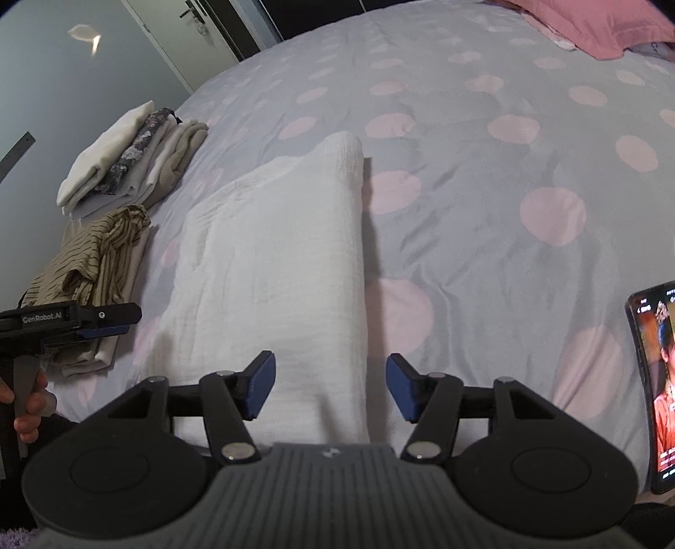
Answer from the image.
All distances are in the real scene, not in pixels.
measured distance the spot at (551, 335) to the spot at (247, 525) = 23.1 centimetres
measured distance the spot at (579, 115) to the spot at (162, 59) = 251.9 centimetres
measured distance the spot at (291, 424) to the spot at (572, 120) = 47.6 centimetres
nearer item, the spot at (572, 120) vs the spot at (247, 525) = the spot at (247, 525)
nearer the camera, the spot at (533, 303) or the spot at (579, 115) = the spot at (533, 303)
